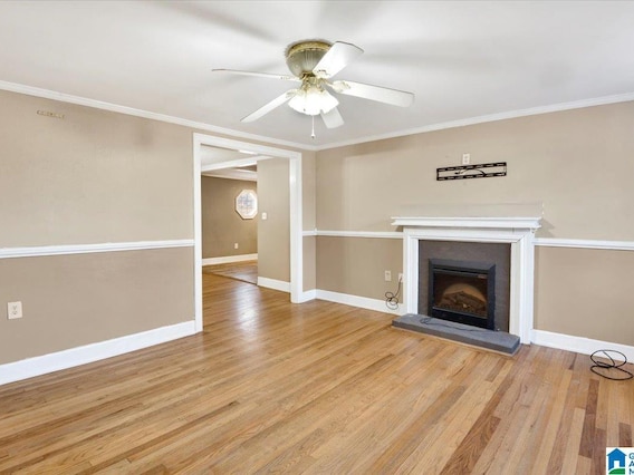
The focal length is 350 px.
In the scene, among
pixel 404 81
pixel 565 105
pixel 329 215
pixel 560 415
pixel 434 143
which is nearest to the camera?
pixel 560 415

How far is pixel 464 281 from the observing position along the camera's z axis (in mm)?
3743

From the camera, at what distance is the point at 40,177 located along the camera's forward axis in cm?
282

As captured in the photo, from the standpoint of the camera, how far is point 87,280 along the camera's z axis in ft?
10.1

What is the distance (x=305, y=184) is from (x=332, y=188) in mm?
398

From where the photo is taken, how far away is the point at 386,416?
7.23ft

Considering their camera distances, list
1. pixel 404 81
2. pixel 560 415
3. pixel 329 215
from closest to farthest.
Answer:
pixel 560 415 < pixel 404 81 < pixel 329 215

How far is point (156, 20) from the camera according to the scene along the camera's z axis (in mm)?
1818

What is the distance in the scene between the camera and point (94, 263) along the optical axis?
3112 mm

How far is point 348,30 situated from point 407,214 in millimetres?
2644

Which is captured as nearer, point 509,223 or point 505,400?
point 505,400

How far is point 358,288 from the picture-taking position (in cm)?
478

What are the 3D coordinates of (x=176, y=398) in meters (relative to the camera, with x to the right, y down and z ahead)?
(-0.98, 1.13, 2.44)

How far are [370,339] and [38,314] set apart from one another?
293 cm

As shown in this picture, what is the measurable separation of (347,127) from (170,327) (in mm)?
2942

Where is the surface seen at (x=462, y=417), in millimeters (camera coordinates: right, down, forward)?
(924, 1142, 2176)

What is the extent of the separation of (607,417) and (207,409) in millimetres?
2551

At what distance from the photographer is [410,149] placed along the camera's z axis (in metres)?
4.17

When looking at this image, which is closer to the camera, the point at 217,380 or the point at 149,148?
the point at 217,380

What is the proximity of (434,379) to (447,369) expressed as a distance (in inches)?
9.1

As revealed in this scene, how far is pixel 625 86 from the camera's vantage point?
8.86 feet

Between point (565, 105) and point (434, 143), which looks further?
point (434, 143)

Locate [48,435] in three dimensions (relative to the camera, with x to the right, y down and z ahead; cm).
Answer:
(-158, 117, 205)
